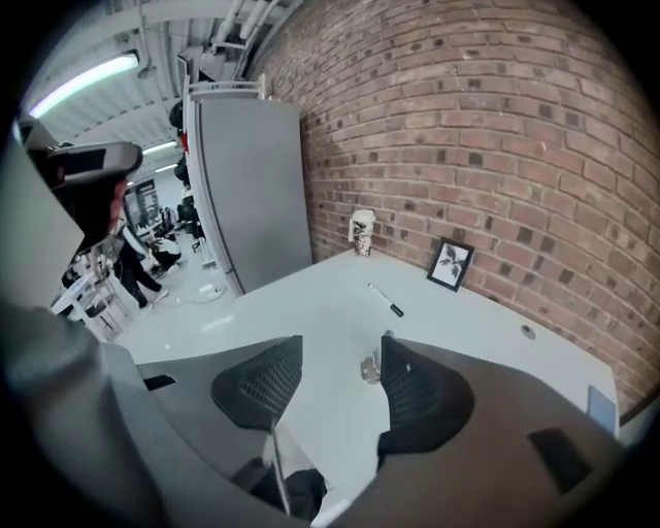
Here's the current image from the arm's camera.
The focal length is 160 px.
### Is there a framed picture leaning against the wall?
Yes, a small framed picture is leaning against the wall.

### What is the true 3D distance from the pen near (389, 302) to the spot at (463, 294) in millimeters?
264 mm

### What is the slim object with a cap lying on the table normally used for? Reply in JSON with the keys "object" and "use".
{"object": "pen or marker", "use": "writing or drawing"}

### Find the depth of the spot at (332, 133). Report lengths in millimeters.
607 mm

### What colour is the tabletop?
The tabletop is white.

### distance from camera to the pen near (389, 302) in millimeters?
398 mm

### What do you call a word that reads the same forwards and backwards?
A palindrome

